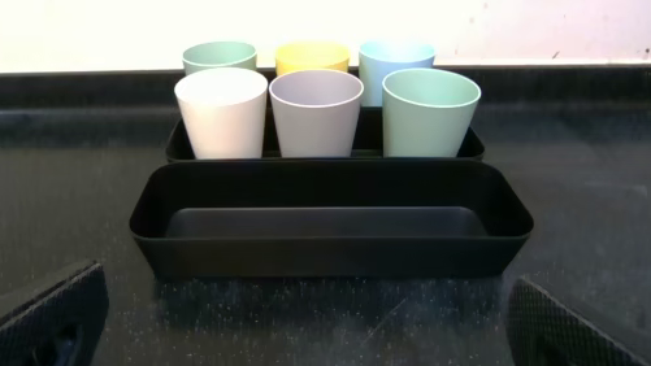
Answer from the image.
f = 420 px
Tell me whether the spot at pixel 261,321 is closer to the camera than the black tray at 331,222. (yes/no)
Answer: yes
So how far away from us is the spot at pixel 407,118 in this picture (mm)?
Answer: I'd estimate 346 mm.
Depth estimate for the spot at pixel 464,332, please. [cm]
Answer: Maybe 26.4 cm.
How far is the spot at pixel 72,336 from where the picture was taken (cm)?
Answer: It's roughly 9.0 cm from the lens.
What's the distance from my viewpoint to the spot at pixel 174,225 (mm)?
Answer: About 327 mm.
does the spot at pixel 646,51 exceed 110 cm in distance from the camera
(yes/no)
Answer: no
